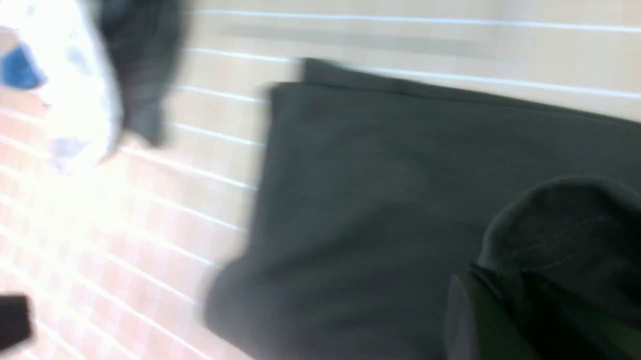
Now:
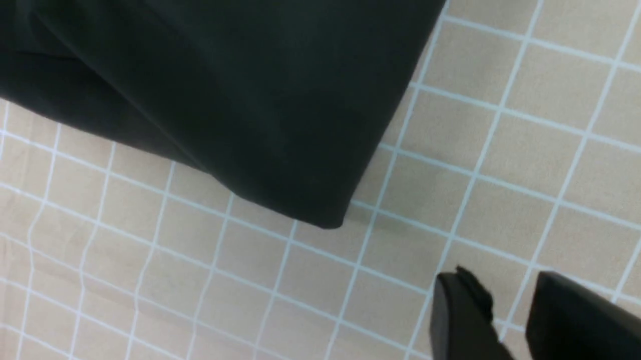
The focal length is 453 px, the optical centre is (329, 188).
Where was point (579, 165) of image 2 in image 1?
out of view
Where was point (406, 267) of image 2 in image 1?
out of view
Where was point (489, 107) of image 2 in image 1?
out of view
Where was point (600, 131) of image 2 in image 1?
out of view
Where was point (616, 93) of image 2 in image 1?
out of view
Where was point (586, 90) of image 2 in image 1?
out of view
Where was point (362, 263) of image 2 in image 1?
out of view
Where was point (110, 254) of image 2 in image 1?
out of view
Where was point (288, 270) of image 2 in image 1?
out of view
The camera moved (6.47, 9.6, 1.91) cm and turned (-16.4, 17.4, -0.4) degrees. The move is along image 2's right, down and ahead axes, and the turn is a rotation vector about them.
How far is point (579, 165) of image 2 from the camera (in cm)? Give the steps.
Same point in image 1: out of view, so can't triangulate
Depth ≈ 25.0 cm
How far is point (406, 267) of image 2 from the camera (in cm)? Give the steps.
Same point in image 1: out of view, so can't triangulate
Depth ≈ 28.2 cm
